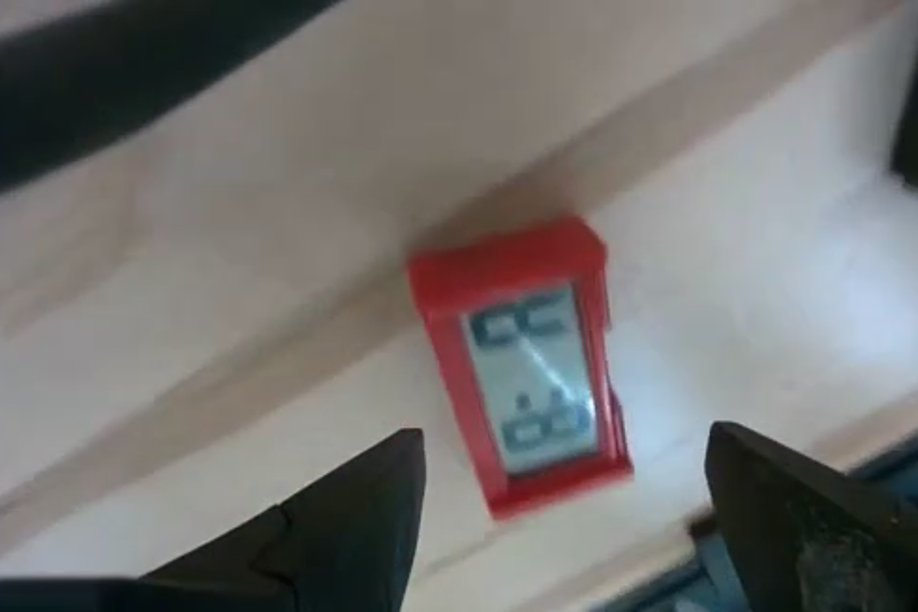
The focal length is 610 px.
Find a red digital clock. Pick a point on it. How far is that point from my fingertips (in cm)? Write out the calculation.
Where the fingertips would meet: pixel (574, 449), depth ≈ 11.0 cm
Red digital clock: pixel (511, 290), depth ≈ 11.2 cm
Forward = object depth − fingertip depth = 11.2 − 11.0 = 0.2 cm
Right of the fingertips ≈ -1.1 cm
Down from the fingertips ≈ -2.9 cm
Total distance = √(forward² + right² + down²) = √(0.2² + (-1.1)² + (-2.9)²) = 3.1 cm
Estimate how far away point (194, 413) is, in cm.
12.7
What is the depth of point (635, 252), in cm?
13.3
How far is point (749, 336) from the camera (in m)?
0.156
